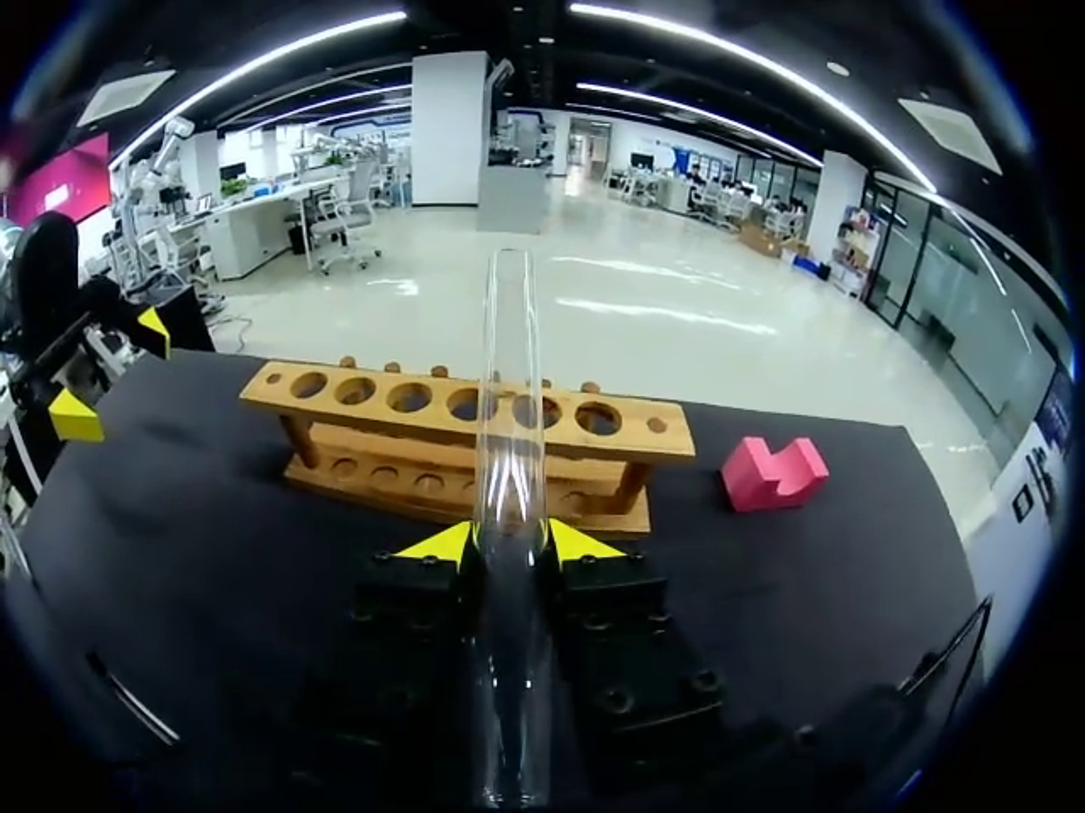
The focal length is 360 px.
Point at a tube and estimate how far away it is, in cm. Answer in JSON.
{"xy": [511, 647], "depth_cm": 8.1}
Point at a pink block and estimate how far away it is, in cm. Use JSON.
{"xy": [763, 481], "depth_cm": 19.1}
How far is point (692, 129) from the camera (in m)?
4.71
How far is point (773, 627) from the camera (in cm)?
14.3
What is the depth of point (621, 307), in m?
2.35
